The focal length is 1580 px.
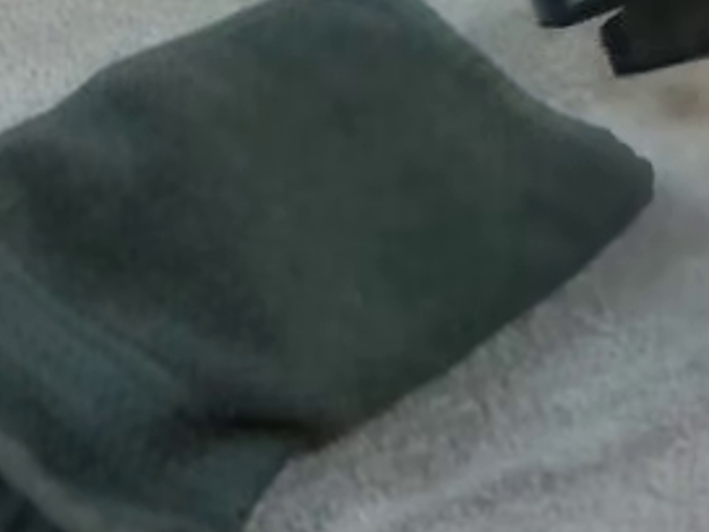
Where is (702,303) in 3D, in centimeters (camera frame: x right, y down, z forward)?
(10.4, 1.1, 47.2)

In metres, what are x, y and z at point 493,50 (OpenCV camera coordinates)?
(0.045, -0.069, 0.509)

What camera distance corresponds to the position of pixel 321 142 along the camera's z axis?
1.513ft

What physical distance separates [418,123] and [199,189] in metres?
0.077

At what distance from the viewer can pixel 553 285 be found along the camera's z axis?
457 mm

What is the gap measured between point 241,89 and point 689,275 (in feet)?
0.477

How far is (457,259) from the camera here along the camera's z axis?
451 millimetres

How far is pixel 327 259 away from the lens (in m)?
0.435

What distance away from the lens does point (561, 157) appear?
488 mm

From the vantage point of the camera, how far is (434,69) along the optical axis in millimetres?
493

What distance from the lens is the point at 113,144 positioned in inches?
17.12

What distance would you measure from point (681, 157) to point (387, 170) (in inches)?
4.19

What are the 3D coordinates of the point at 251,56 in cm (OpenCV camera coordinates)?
(-3.0, -6.2, 47.1)

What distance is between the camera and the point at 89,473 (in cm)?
37.4

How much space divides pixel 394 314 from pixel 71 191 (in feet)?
0.302

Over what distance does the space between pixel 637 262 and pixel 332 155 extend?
0.098 metres

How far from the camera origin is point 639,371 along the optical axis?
1.469ft

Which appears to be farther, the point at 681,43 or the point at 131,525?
the point at 681,43
